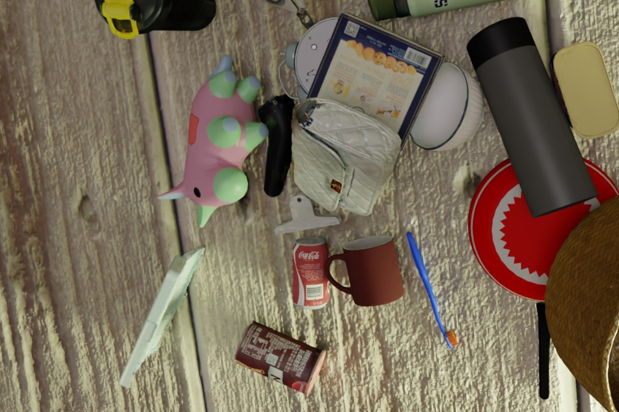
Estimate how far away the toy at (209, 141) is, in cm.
96.0
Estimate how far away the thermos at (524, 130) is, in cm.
84.5
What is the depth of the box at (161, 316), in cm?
99.7
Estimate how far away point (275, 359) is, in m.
0.967
